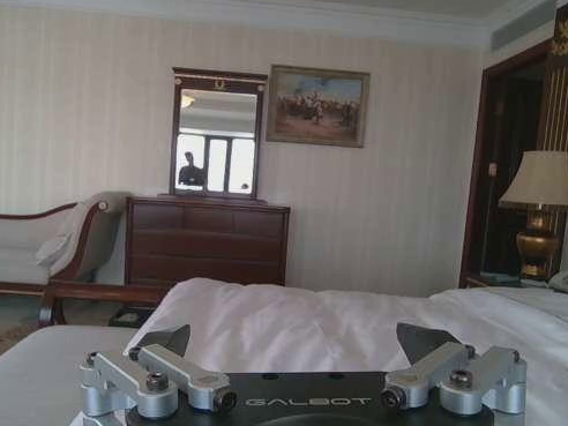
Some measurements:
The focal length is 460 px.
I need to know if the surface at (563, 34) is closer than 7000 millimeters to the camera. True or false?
True.

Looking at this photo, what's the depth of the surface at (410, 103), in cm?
382.0 centimeters.

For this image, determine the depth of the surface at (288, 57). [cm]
369.4 centimeters.

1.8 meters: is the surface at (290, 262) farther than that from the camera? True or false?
True.

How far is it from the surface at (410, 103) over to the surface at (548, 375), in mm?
3068 millimeters.

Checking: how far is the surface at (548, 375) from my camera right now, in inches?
42.0 inches.

